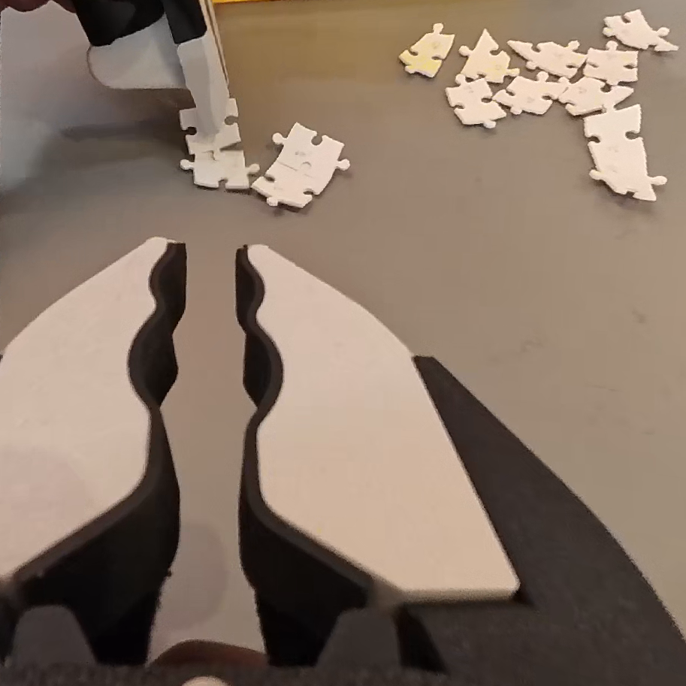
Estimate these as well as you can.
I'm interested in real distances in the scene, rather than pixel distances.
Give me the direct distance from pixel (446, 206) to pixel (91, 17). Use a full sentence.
As the crow flies, pixel (446, 206) to pixel (91, 17) is 18.7 cm.
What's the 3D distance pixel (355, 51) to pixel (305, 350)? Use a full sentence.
Between pixel (355, 51) and pixel (305, 350), the distance is 31.8 cm.
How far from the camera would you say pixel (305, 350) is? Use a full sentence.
Pixel (305, 350) is at a depth of 9.6 cm.
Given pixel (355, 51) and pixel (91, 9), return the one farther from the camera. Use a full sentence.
In this photo, of pixel (355, 51) and pixel (91, 9), the more distant one is pixel (355, 51).
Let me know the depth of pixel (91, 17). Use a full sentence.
The distance from the camera to pixel (91, 17) is 23.4 cm.
